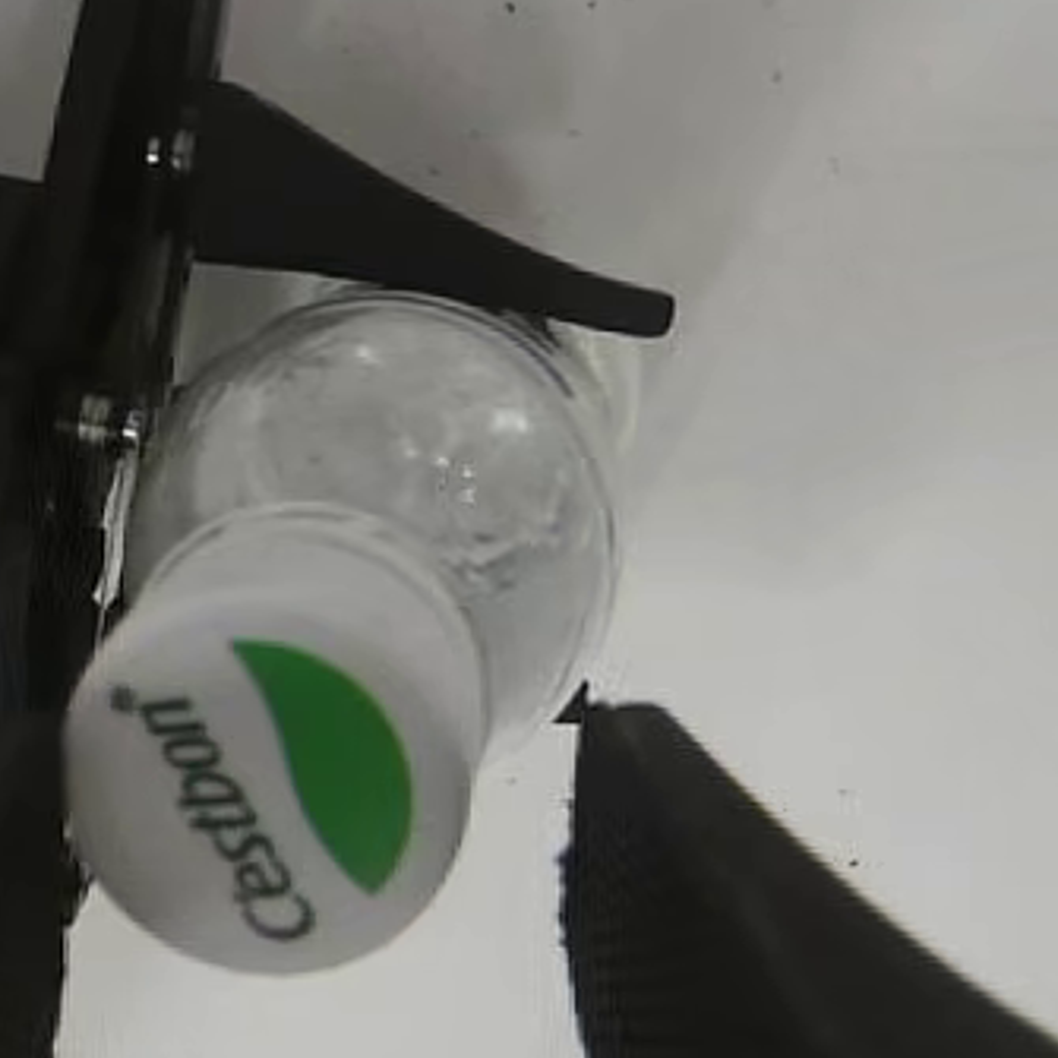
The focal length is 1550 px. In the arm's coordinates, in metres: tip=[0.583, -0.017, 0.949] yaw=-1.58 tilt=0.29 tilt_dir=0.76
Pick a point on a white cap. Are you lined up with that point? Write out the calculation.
White cap: at (273, 784)
Where the gripper would land: (320, 825)
Error right in the image ≈ -0.002 m
Error up in the image ≈ 0.006 m
Image right, in the arm's axes = (cos(yaw), sin(yaw)) = (cos(-1.58), sin(-1.58)) = (-0.009, -1.000)
Image up, in the arm's axes = (-sin(yaw), cos(yaw)) = (1.000, -0.009)
Move = error right · image right + error up · image up = -0.002 · (-0.009, -1.000) + 0.006 · (1.000, -0.009) = (0.006, 0.002) m
Target = tip + move = (0.583, -0.017) + (0.006, 0.002) = (0.589, -0.015) m
Length of the move = √(0.006² + 0.002²) = 0.006 m
Lined up (within 0.02 m)? 0.006 < 0.02, so yes
